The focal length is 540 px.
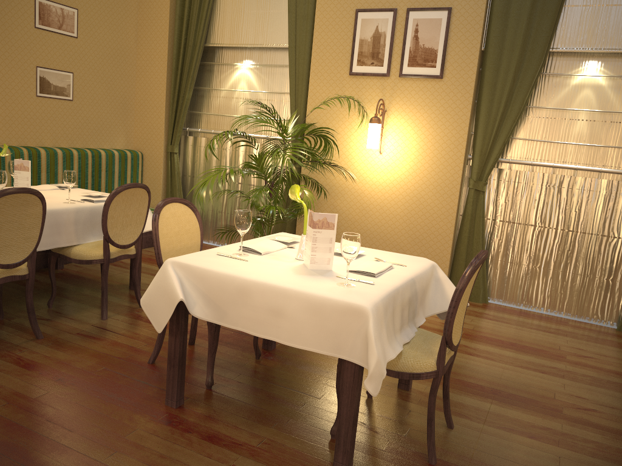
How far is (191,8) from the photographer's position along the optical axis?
6.09 metres

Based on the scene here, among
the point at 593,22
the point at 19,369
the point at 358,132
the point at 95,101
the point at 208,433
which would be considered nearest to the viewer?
the point at 208,433

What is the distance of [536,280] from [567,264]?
299 millimetres

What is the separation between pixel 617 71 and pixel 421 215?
2016 mm

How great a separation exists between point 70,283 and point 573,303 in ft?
14.3

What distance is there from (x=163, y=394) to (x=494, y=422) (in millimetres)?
1725

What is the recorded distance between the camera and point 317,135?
4855mm

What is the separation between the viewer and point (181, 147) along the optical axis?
656 cm

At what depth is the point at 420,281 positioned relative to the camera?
2721 millimetres

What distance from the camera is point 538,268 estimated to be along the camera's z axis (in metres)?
4.91

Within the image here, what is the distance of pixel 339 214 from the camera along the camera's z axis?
18.1 ft

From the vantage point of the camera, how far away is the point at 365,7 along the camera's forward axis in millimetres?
5154

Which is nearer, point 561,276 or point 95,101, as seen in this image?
point 561,276

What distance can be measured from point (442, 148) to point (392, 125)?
21.2 inches

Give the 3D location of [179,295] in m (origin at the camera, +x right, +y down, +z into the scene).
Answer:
(-0.57, 0.27, 2.34)

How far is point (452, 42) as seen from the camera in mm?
4840

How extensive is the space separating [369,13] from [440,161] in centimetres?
158

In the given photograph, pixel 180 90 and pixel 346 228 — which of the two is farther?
pixel 180 90

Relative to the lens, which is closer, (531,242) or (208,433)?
(208,433)

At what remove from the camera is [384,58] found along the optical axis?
512 cm

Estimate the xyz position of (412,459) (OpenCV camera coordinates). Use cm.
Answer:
(46, 101, 241)

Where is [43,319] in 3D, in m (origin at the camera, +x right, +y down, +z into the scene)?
(-1.81, 0.58, 3.64)

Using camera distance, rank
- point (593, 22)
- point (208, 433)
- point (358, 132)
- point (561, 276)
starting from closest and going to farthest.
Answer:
point (208, 433)
point (593, 22)
point (561, 276)
point (358, 132)
